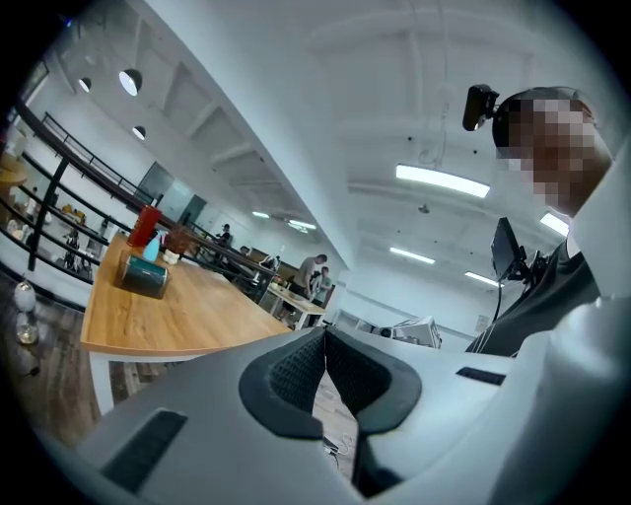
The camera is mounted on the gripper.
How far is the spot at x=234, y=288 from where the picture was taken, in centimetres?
about 120.7cm
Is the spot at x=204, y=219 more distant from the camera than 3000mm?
yes
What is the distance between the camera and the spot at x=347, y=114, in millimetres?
about 1961mm
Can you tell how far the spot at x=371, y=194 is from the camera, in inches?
about 126.9in
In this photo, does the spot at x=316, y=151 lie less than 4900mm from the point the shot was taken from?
yes
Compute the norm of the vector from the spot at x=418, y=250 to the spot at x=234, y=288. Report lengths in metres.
about 5.019m
